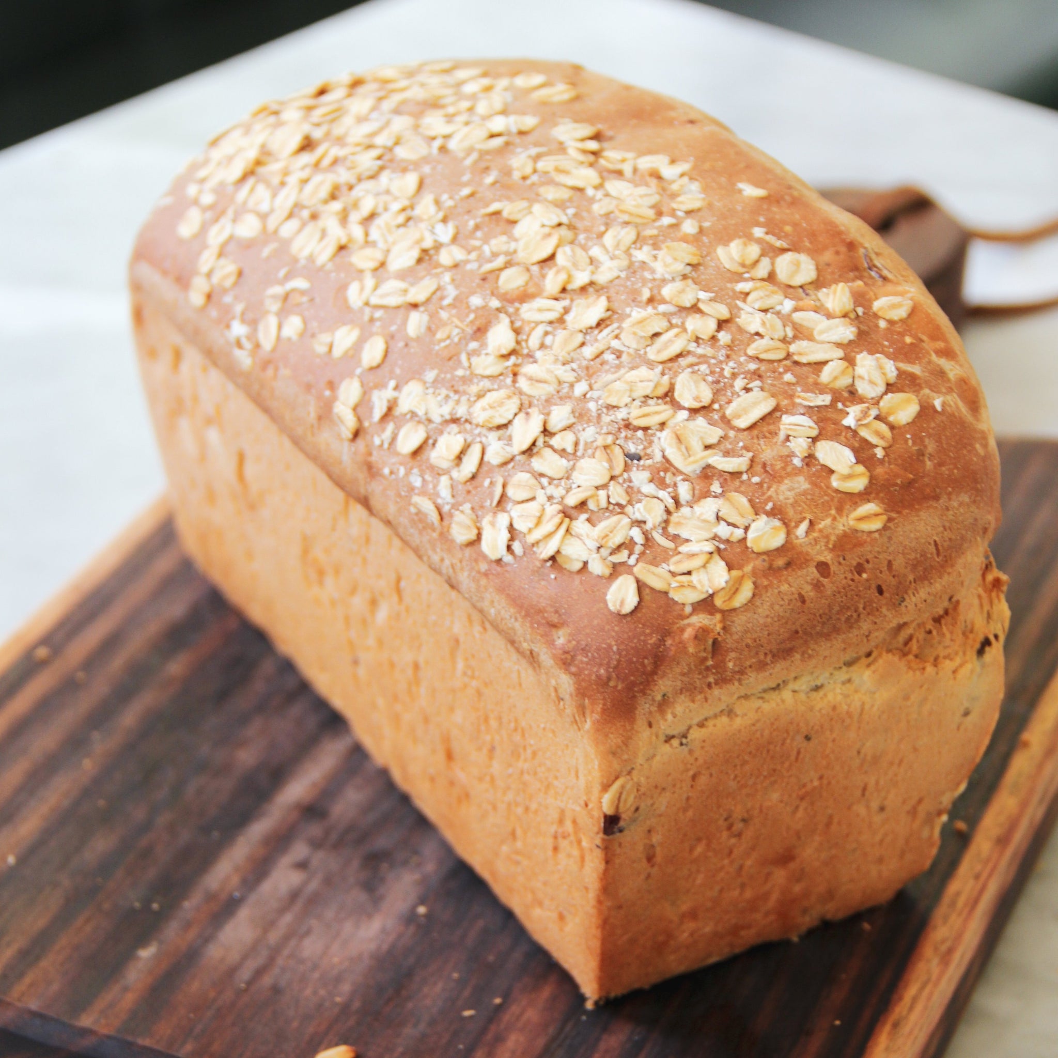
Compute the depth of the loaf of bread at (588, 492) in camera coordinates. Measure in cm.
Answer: ~39.1 cm.
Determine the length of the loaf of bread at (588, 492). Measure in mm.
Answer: ~215 mm.
